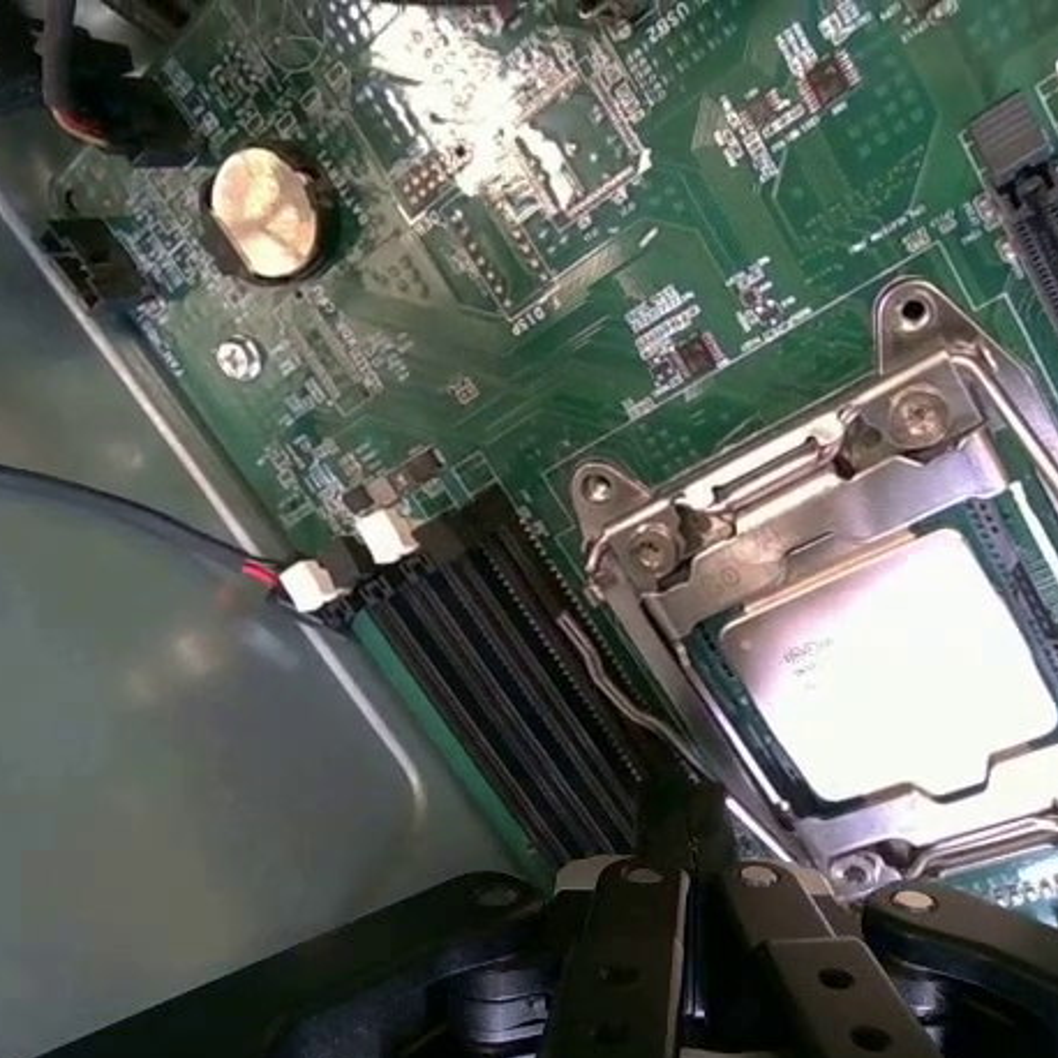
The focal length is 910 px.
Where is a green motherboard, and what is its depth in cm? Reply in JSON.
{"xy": [567, 347], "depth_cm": 14.7}
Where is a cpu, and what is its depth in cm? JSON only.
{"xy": [892, 659], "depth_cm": 14.3}
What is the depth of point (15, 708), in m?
0.127
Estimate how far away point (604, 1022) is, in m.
0.079
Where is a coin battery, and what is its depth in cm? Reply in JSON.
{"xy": [273, 211], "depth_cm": 14.7}
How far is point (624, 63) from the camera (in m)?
0.127
